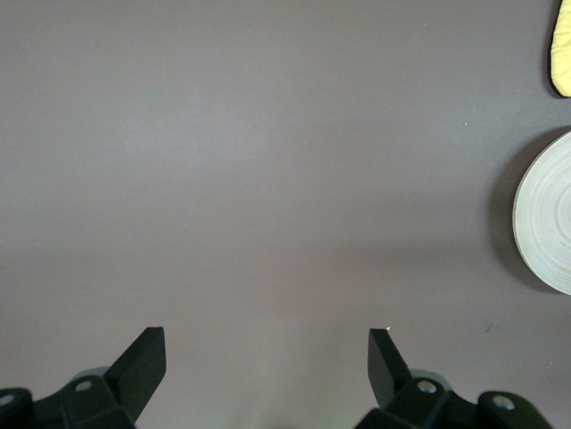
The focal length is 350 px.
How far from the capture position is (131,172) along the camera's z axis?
635 mm

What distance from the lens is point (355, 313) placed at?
655 mm

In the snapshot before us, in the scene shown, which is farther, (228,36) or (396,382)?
(228,36)

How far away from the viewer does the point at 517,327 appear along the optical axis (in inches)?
25.35

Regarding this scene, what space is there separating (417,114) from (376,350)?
54.9cm

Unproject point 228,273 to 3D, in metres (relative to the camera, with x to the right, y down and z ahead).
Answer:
(-0.113, 0.103, 0.655)

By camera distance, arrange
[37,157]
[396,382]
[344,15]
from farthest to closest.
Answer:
[37,157] > [344,15] > [396,382]

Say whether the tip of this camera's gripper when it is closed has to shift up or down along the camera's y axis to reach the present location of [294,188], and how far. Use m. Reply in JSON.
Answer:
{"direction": "up", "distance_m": 0.117}

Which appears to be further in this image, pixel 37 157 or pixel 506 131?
pixel 37 157

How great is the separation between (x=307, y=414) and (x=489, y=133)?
631mm

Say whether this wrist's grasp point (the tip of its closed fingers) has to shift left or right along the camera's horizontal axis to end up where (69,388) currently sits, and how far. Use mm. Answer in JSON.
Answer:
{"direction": "left", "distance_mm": 57}

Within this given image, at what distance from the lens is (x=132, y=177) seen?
2.088 feet

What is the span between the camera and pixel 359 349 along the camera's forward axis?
0.666m

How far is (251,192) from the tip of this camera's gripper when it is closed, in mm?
480

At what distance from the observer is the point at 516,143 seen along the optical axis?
1.952 feet

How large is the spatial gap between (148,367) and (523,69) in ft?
2.301

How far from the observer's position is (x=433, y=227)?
2.044ft

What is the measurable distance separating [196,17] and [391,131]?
0.388 metres

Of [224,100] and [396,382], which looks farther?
[224,100]

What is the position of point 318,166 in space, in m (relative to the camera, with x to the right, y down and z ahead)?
(0.053, -0.092, 0.615)

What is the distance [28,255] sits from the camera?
0.670m

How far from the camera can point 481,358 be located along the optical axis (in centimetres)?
65.6

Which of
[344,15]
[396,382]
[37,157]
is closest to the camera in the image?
[396,382]

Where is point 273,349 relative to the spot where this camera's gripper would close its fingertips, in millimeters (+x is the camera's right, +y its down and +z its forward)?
(-19, 194, 511)

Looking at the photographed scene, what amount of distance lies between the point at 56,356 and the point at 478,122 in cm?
92.4

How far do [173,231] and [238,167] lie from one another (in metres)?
0.172

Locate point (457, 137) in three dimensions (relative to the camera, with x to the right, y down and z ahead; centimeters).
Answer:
(29.3, -14.1, 59.8)
